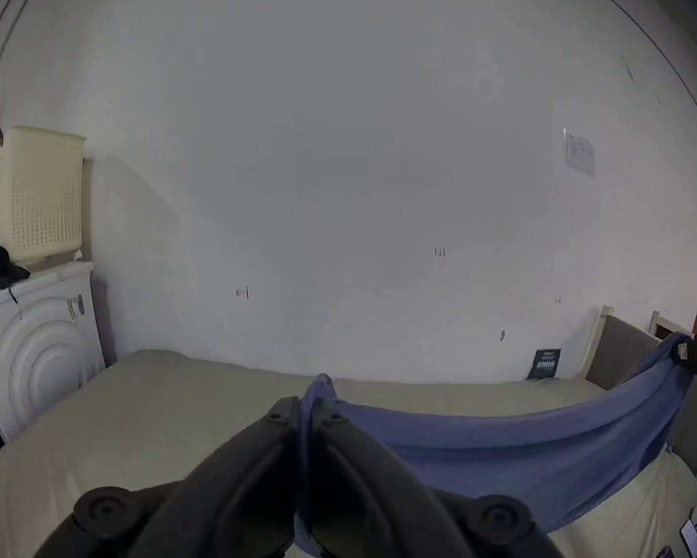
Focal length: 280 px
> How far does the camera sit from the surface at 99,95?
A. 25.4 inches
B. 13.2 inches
A.
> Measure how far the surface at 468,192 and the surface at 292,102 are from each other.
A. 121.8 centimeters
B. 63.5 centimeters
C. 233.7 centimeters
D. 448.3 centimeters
B.
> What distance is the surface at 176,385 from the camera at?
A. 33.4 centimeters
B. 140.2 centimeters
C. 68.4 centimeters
C.
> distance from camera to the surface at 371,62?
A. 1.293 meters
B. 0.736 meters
B.
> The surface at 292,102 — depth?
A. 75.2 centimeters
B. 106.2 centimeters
A.
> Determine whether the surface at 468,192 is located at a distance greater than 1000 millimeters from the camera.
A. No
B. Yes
A.
